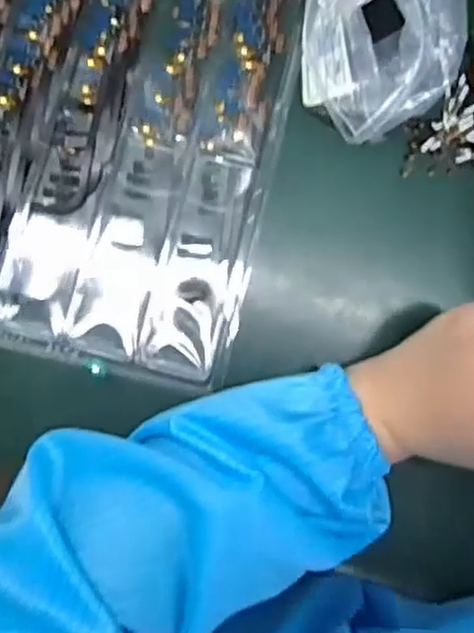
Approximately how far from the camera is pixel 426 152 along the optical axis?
39.6 centimetres

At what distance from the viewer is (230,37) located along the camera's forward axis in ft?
1.280

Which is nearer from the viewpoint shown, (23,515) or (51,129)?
(23,515)

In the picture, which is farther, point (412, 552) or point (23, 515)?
point (412, 552)

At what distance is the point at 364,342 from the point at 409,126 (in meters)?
0.134

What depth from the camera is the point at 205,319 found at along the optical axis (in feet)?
1.227

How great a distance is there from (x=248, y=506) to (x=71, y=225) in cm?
18.0

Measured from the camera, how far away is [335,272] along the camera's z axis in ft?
1.283

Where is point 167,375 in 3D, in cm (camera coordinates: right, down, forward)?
(-3.8, 3.0, 37.3)

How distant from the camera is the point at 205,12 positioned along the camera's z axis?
0.389m

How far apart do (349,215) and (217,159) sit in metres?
0.086

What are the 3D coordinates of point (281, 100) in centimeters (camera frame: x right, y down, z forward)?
(2.8, -13.2, 39.0)

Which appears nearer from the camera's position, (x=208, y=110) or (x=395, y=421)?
(x=395, y=421)

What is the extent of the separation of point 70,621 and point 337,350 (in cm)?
18.7

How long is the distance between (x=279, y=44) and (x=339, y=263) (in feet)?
0.461

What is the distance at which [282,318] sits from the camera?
1.270 ft

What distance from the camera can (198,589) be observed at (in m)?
0.340

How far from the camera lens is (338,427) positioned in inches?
13.25

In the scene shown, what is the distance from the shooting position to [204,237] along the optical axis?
0.388 metres

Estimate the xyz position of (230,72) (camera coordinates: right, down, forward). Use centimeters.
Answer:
(-0.4, -15.0, 39.0)

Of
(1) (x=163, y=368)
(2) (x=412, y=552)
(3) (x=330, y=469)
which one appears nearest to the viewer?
(3) (x=330, y=469)

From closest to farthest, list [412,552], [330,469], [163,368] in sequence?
[330,469]
[163,368]
[412,552]

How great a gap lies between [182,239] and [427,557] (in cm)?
22.9
